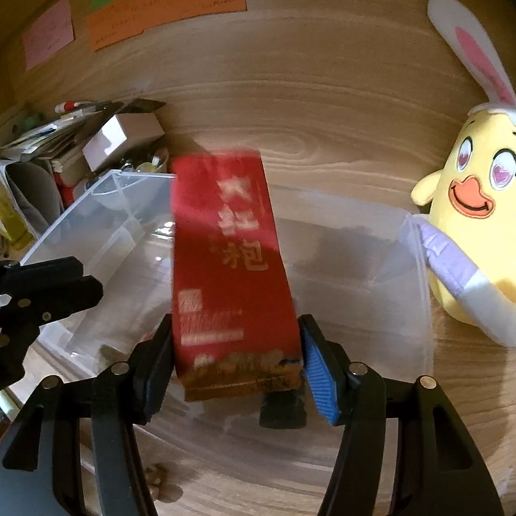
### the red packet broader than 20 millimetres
yes

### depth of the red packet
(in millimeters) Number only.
99

